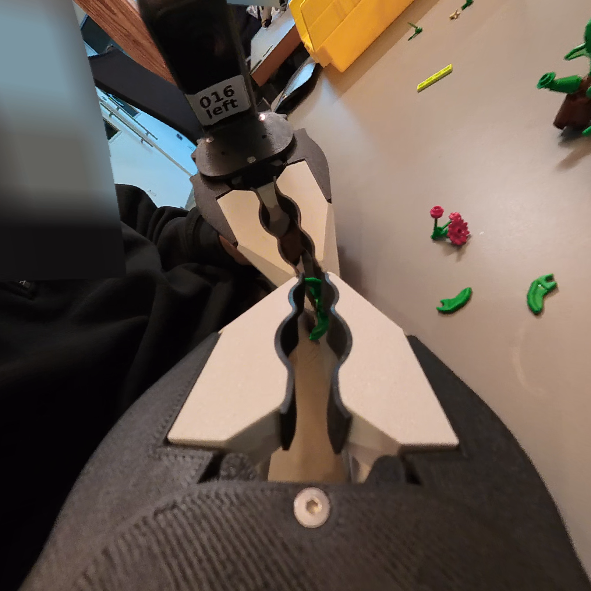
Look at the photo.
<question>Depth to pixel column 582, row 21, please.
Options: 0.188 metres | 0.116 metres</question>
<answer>0.188 metres</answer>
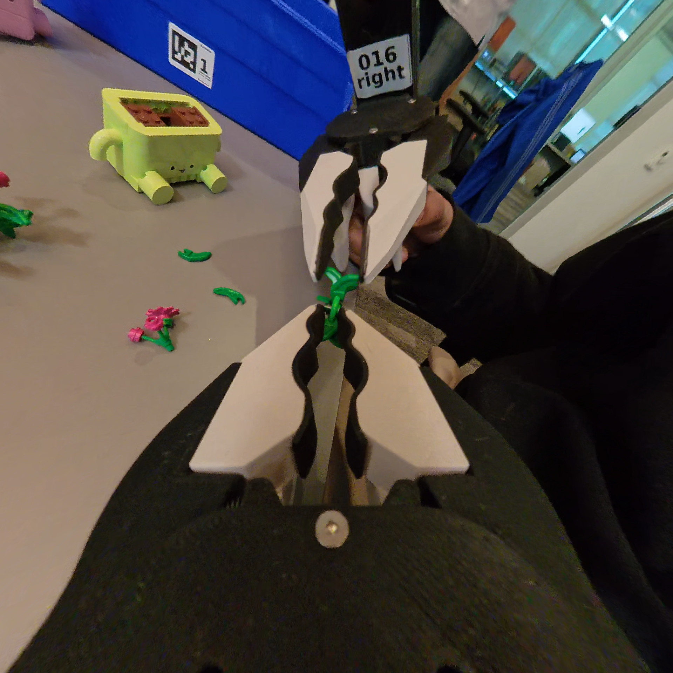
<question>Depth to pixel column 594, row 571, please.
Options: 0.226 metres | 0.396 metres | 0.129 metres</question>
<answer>0.129 metres</answer>
